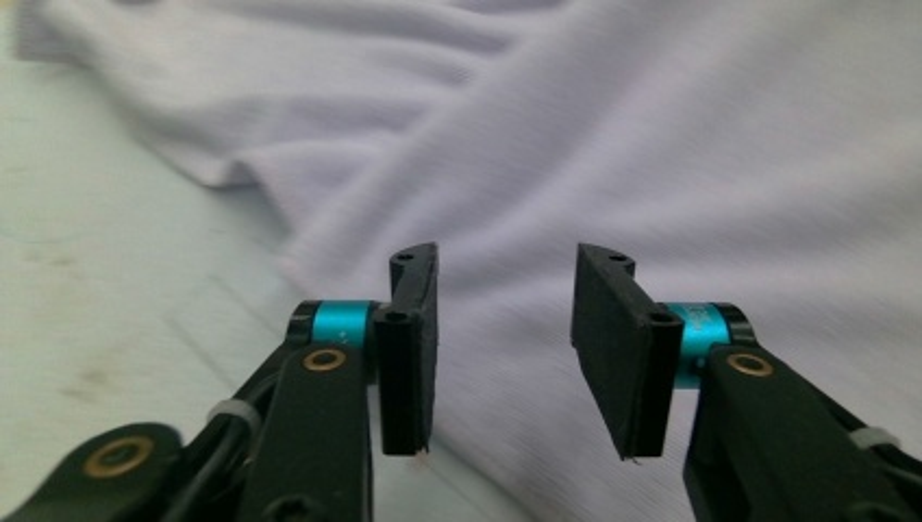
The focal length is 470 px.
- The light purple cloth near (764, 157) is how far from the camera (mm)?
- Looks like 181 mm.
